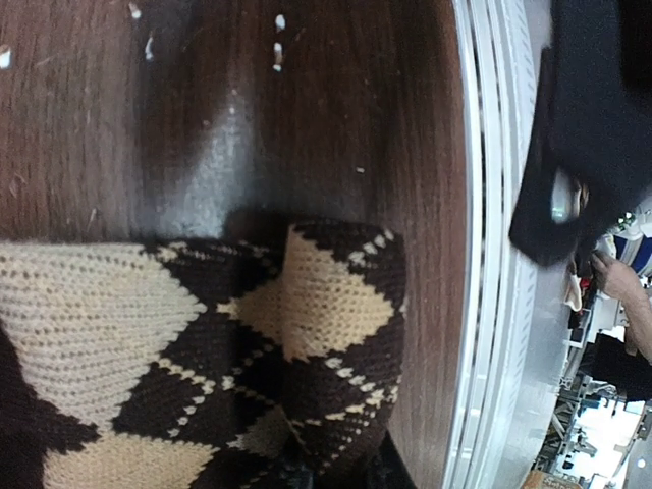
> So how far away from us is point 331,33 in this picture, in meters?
0.086 meters
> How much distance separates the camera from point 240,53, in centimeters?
6.9 centimeters
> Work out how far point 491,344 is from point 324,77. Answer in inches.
7.4 inches
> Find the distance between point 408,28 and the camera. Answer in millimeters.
109 millimeters
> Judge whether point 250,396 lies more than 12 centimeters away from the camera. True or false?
false
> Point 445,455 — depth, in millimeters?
185 millimeters
